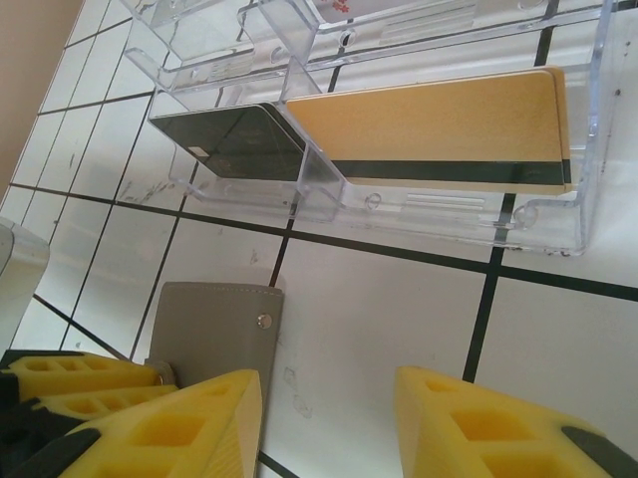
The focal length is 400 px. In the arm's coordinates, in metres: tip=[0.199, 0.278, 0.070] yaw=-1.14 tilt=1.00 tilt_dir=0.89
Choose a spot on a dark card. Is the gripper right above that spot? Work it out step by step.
Dark card: at (230, 139)
Going straight down, the gripper lands at: (426, 392)
Gap right in the picture ≈ -0.065 m
Gap up in the picture ≈ 0.112 m
Picture right, in the arm's axes = (cos(yaw), sin(yaw)) = (cos(-1.14), sin(-1.14)) = (0.418, -0.909)
Picture up, in the arm's axes = (-sin(yaw), cos(yaw)) = (0.909, 0.418)
Move = gap right × picture right + gap up × picture up = -0.065 × (0.418, -0.909) + 0.112 × (0.909, 0.418) = (0.075, 0.106) m
New position = tip + move = (0.199, 0.278) + (0.075, 0.106) = (0.274, 0.384) m
Distance to move = √(0.075² + 0.106²) = 0.130 m
Lined up (within 0.02 m)? 0.130 ≥ 0.02, so no
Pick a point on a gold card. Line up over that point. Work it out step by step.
Gold card: at (439, 123)
Going straight down, the gripper lands at: (426, 392)
Gap right in the picture ≈ 0.031 m
Gap up in the picture ≈ 0.074 m
Picture right, in the arm's axes = (cos(yaw), sin(yaw)) = (cos(-1.14), sin(-1.14)) = (0.418, -0.909)
Picture up, in the arm's axes = (-sin(yaw), cos(yaw)) = (0.909, 0.418)
Move = gap right × picture right + gap up × picture up = 0.031 × (0.418, -0.909) + 0.074 × (0.909, 0.418) = (0.080, 0.003) m
New position = tip + move = (0.199, 0.278) + (0.080, 0.003) = (0.279, 0.281) m
Distance to move = √(0.080² + 0.003²) = 0.080 m
Lined up already (within 0.02 m)? 0.080 ≥ 0.02, so no
